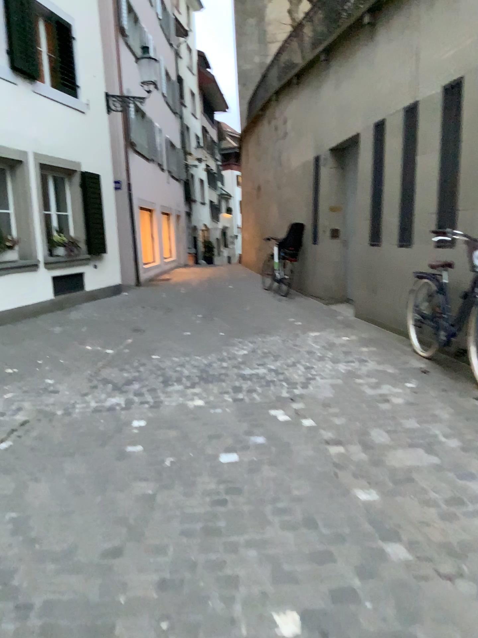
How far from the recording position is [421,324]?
461 centimetres

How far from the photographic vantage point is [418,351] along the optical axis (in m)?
4.72

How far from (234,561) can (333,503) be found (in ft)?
1.98

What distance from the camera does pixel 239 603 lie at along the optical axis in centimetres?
184

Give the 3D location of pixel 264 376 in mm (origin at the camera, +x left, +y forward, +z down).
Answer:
(-233, 4734, 577)

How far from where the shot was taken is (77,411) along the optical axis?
164 inches

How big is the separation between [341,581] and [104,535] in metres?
1.06

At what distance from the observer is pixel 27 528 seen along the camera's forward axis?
8.11 ft

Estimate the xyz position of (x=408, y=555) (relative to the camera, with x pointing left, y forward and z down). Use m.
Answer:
(-0.65, 2.02, 0.93)

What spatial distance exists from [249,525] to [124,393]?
245 cm

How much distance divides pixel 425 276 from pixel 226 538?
3135mm

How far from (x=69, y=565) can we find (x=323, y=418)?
193cm

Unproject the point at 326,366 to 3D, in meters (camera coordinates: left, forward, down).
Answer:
(-0.82, 4.87, 0.50)

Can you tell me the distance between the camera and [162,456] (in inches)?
125

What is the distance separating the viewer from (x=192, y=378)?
4.86 meters

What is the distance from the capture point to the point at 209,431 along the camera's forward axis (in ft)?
11.5

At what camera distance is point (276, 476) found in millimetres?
2789

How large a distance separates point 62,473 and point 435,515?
2028mm

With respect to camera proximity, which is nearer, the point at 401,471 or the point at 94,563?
the point at 94,563
